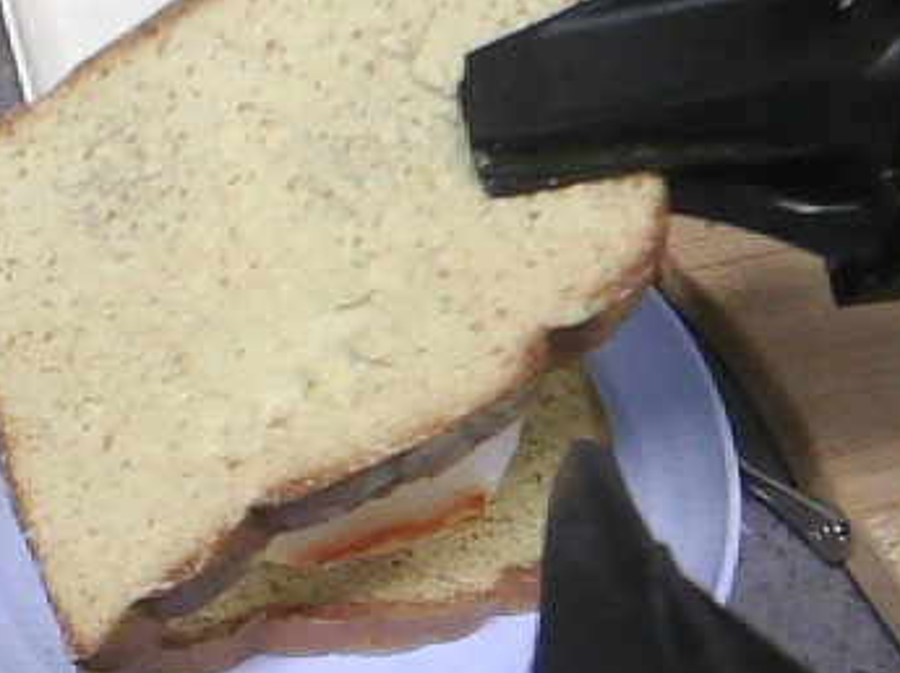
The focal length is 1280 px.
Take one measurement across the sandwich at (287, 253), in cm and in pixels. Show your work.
True span: about 14.1 cm
Opposite edges: (172, 5), (425, 549)
Apparent span = sqrt((425 - 172)^2 + (549 - 5)^2) = 600 px
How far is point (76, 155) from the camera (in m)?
0.26
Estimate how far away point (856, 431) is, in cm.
34.3
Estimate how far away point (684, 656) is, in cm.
9.0
